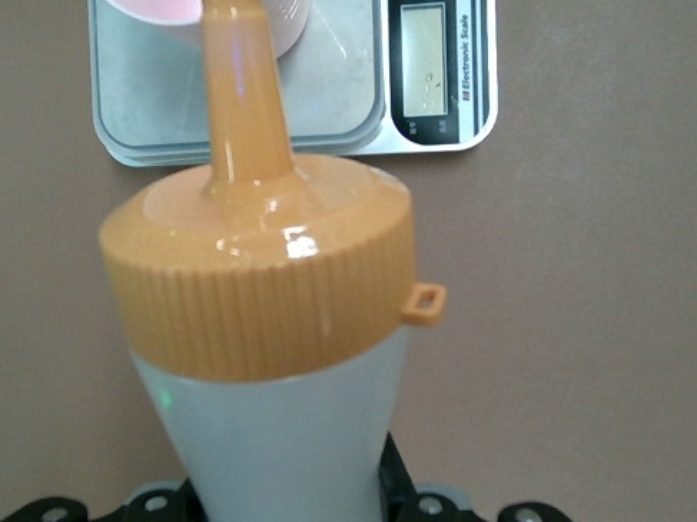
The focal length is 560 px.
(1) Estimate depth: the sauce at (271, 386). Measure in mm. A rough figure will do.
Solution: around 81 mm
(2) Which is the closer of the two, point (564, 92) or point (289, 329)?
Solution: point (289, 329)
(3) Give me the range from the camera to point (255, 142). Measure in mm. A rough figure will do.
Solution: around 83 mm
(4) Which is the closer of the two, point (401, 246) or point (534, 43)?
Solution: point (401, 246)
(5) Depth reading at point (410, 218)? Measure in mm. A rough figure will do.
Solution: around 102 mm
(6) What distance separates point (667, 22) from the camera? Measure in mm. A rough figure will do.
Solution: around 275 mm
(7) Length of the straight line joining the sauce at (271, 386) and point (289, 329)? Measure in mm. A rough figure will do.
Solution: around 11 mm
